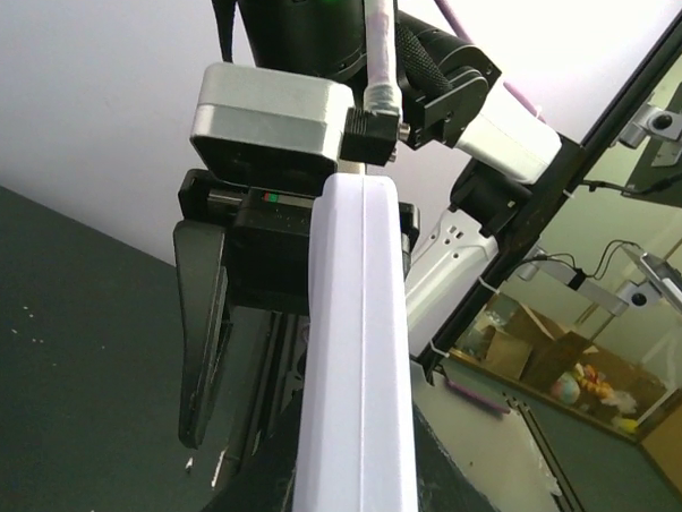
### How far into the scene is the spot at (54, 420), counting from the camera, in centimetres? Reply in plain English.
The range from the camera to the spot at (54, 420) is 41.3 cm.

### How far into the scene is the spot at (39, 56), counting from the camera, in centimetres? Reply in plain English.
The range from the camera to the spot at (39, 56) is 66.2 cm.

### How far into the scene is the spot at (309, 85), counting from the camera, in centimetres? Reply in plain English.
The range from the camera to the spot at (309, 85) is 12.5 cm.

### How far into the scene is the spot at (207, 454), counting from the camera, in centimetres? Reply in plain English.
The range from the camera to the spot at (207, 454) is 46.4 cm.

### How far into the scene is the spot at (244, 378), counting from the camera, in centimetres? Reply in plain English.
The range from the camera to the spot at (244, 378) is 58.8 cm.

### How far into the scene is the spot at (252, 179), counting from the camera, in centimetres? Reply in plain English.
The range from the camera to the spot at (252, 179) is 15.4 cm.

